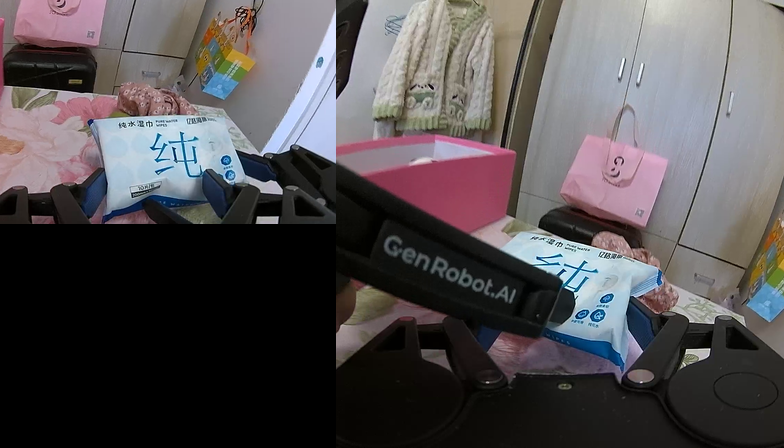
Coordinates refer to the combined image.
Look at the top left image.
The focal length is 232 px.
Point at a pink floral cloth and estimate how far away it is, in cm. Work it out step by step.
Location: (151, 101)
Edges: (117, 99), (186, 99)
Size in pixels = 186 - 117 = 69 px
True size ≈ 8.3 cm
Distance = focal length * true size / size in pixels = 232 * 8.3 / 69 = 27.9 cm
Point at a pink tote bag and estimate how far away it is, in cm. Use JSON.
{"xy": [61, 12], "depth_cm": 67.6}
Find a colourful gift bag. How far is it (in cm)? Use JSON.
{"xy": [225, 67], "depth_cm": 71.9}
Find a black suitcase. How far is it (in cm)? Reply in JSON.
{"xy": [49, 67], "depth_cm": 68.5}
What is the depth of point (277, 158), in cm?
17.3
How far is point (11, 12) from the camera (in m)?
0.691
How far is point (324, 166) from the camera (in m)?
0.143
